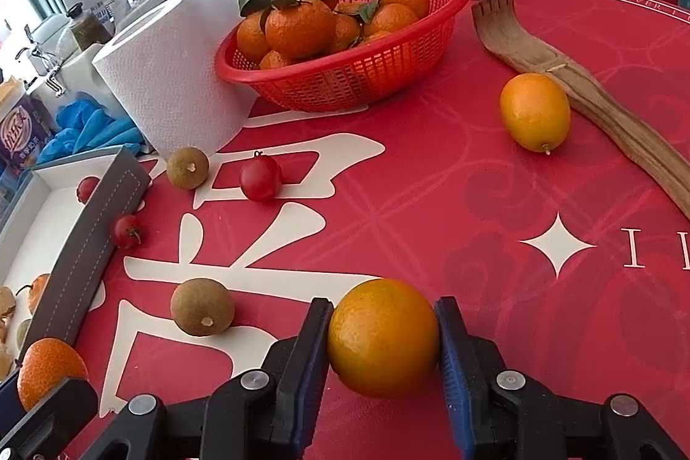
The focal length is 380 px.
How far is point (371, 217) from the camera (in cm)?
16.9
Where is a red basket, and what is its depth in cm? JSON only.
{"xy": [356, 73], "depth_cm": 18.3}
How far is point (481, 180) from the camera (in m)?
0.166
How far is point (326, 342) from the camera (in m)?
0.101
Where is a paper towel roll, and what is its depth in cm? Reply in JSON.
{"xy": [171, 85], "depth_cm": 19.4}
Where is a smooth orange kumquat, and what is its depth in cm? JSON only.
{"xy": [383, 336], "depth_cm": 9.4}
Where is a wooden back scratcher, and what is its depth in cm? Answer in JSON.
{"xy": [688, 190], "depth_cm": 12.4}
